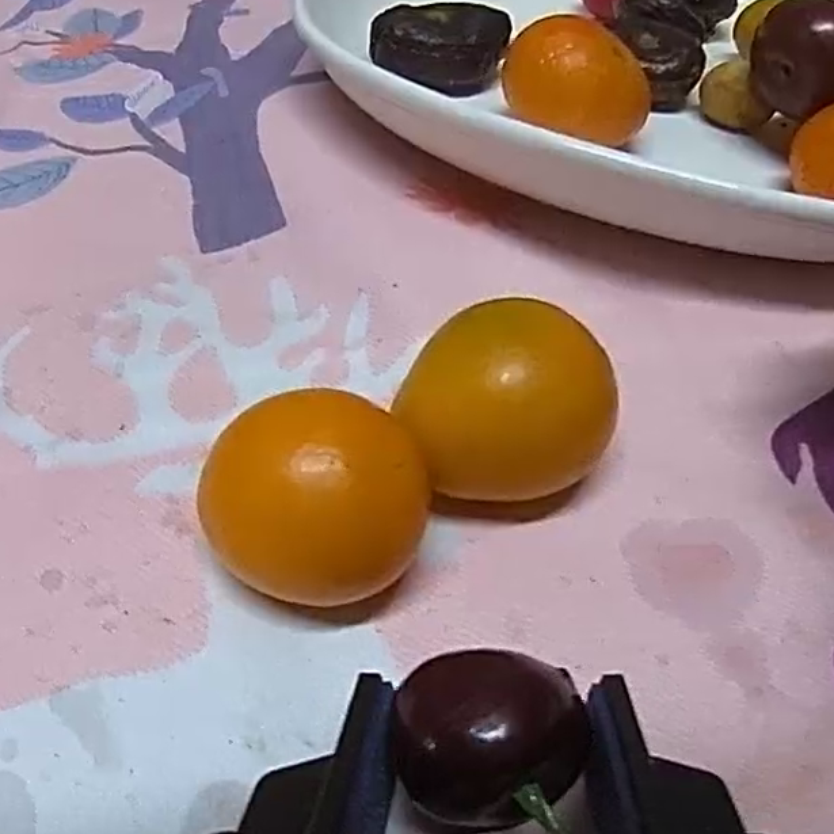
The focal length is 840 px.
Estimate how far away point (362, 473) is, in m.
0.12
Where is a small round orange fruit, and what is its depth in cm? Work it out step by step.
Location: (313, 490)
Opposite edges: (206, 460), (423, 532)
Size in the image = sqrt((423 - 206)**2 + (532 - 460)**2) = 229 px
Real size ~ 3.5 cm
Distance = focal length * real size / size in the image = 840 * 3.5 / 229 = 12.8 cm
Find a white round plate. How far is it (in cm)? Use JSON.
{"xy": [699, 183], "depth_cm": 16.3}
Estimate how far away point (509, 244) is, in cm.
19.6
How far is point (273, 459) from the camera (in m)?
0.12
